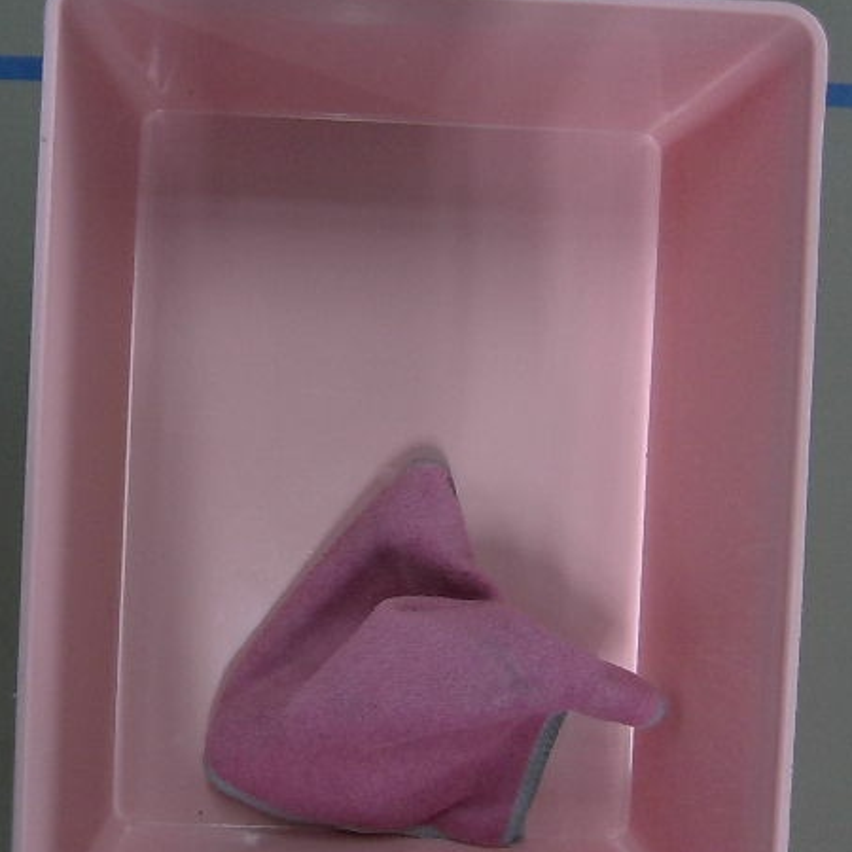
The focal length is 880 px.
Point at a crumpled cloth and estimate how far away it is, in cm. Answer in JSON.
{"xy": [411, 720], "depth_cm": 32.2}
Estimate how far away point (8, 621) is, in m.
0.375
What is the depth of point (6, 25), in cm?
37.1
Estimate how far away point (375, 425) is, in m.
0.375
